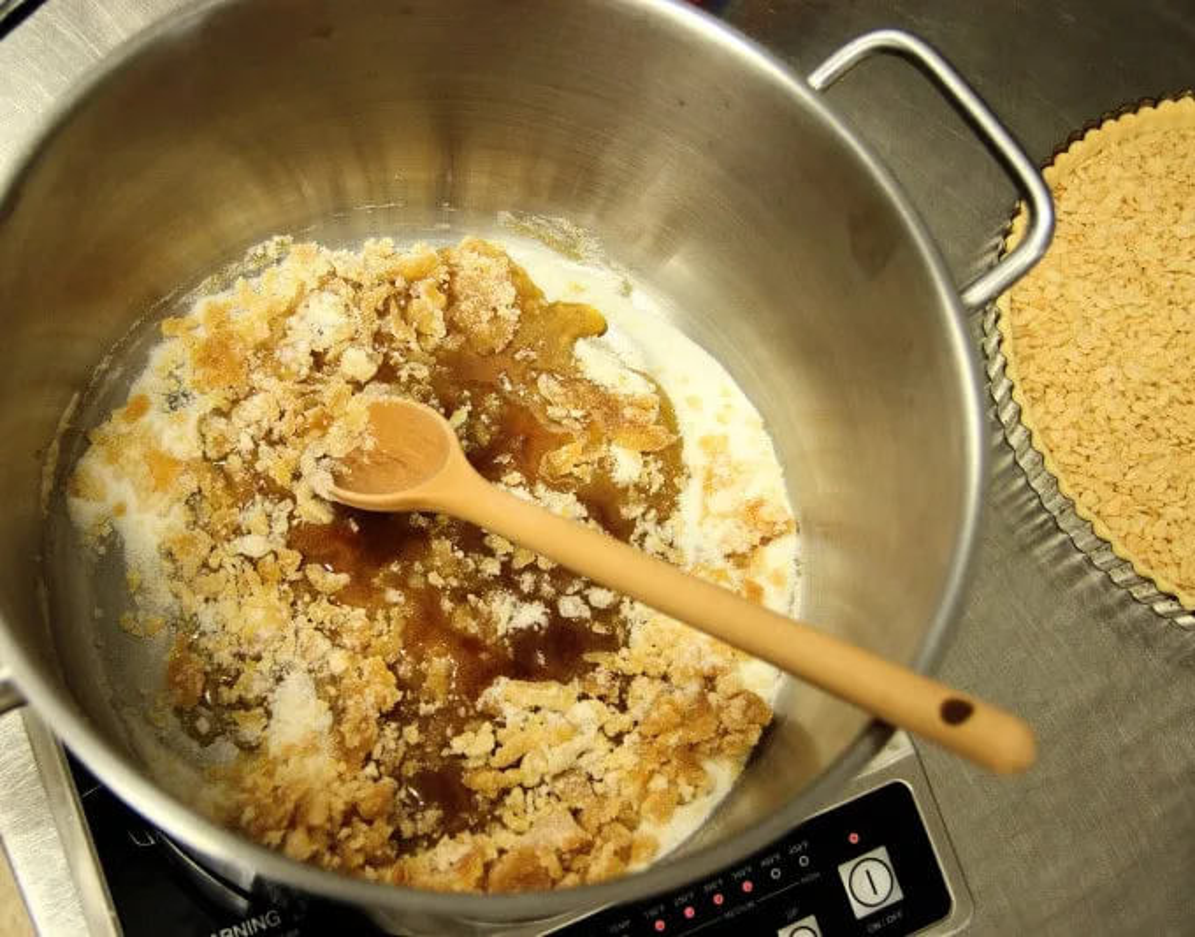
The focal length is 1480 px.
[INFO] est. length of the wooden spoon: 0.26 m
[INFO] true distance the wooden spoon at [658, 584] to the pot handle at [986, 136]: 0.20 m
